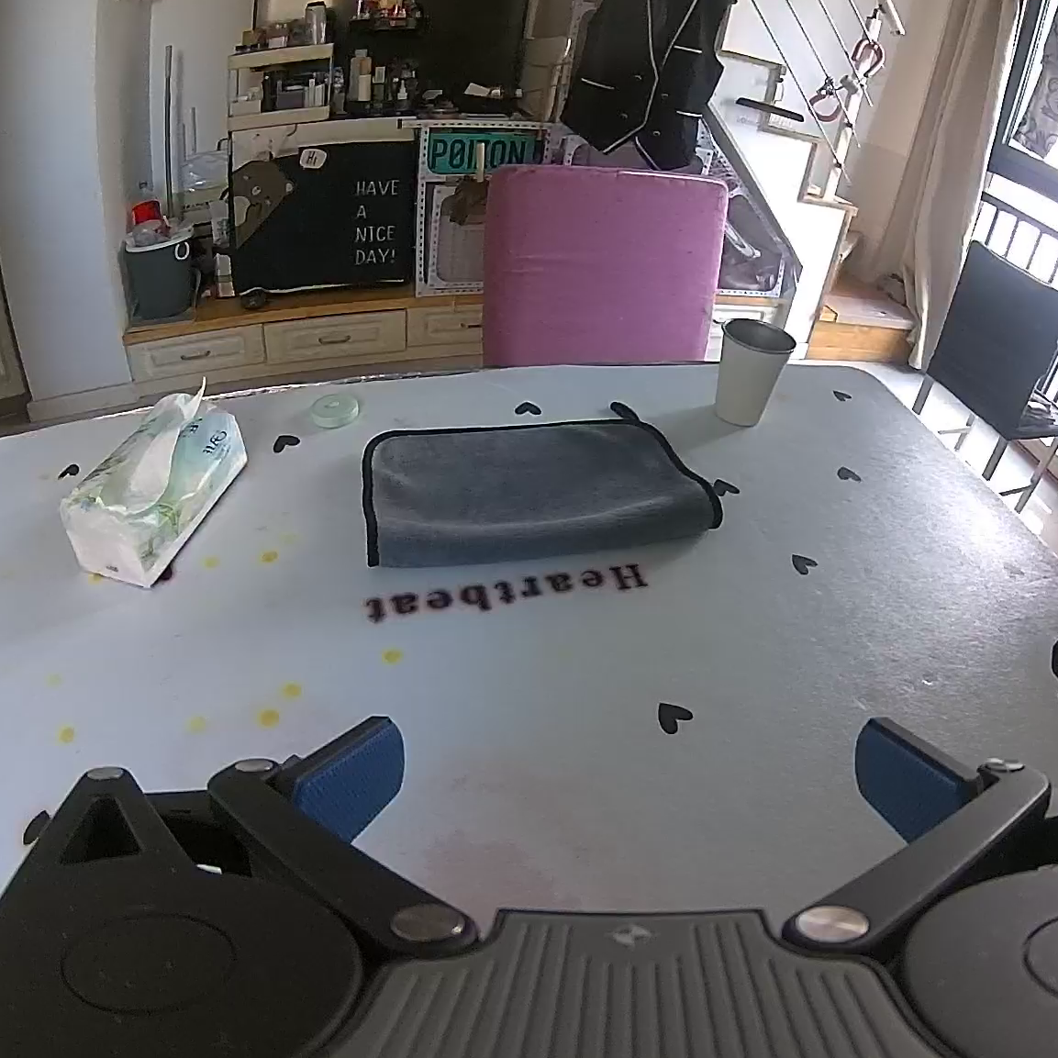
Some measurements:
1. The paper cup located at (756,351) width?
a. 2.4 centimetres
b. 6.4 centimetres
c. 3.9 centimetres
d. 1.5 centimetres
b. 6.4 centimetres
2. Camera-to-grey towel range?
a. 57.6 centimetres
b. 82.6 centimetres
a. 57.6 centimetres
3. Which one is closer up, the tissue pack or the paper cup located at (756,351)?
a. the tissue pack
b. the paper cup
a. the tissue pack
